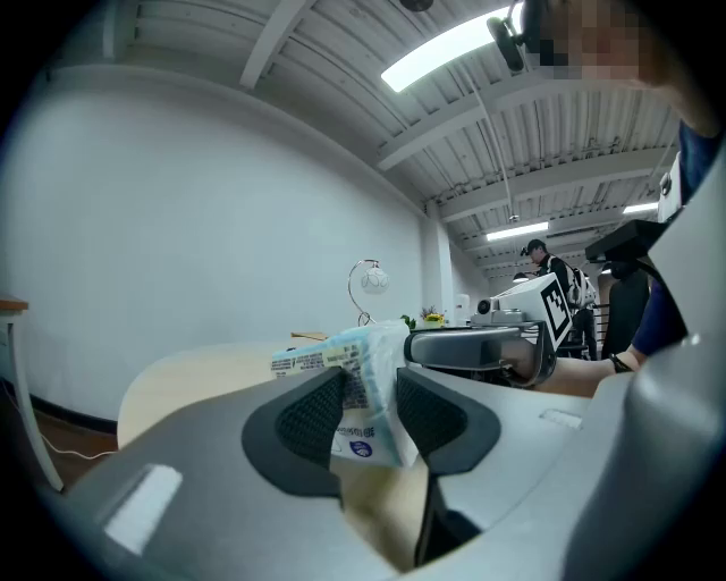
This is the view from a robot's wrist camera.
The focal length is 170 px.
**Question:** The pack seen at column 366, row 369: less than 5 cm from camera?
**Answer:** No.

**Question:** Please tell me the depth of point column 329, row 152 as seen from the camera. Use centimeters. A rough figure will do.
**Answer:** The camera is 150 cm from point column 329, row 152.

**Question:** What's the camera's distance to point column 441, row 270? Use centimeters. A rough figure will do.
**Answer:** Approximately 237 cm.

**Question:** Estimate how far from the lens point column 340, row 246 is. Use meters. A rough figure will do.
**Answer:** Roughly 1.53 m from the viewpoint.

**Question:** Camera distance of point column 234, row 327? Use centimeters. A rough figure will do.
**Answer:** Somewhere near 94 cm.

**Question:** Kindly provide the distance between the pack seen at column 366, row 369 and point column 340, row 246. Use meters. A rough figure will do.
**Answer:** ~1.51 m

